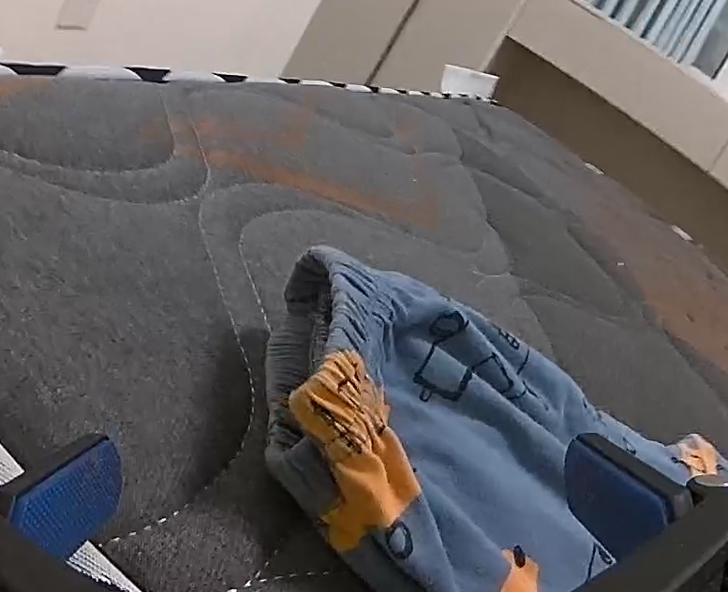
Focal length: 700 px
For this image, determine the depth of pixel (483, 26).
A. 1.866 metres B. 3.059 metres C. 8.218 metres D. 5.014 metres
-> A
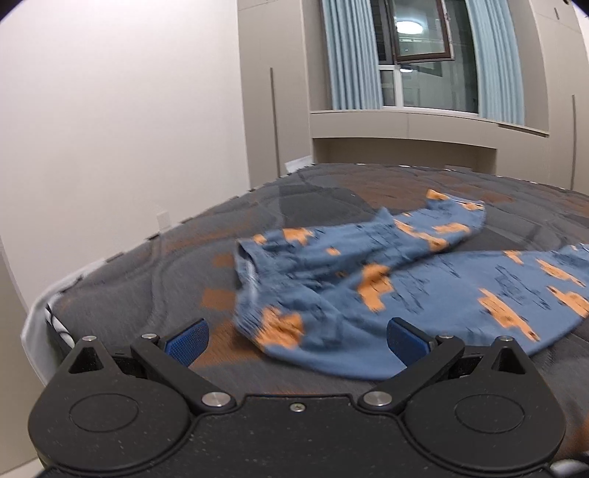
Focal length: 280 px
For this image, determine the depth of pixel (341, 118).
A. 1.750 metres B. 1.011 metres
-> A
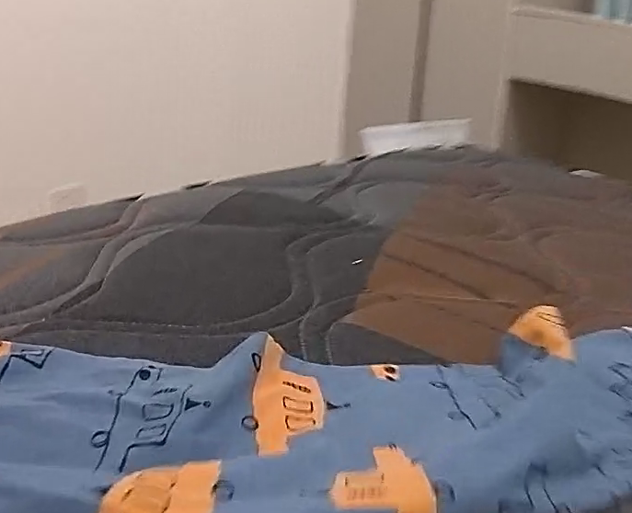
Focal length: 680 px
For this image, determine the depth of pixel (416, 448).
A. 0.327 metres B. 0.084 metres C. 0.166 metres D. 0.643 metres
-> A
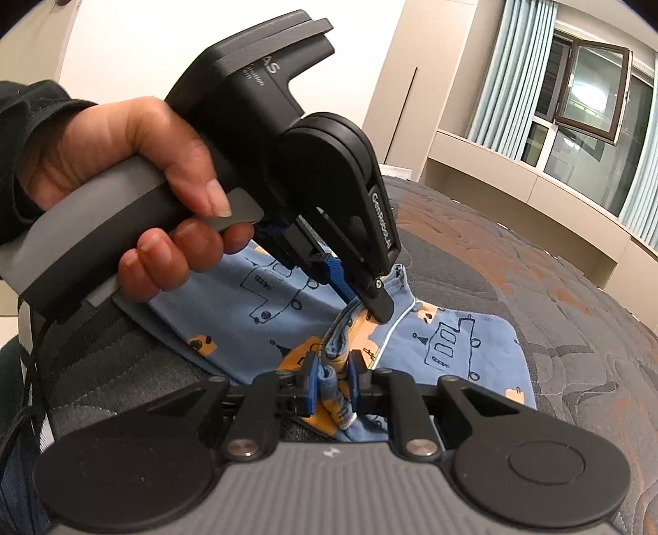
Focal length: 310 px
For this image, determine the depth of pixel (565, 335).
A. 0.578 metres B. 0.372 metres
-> B
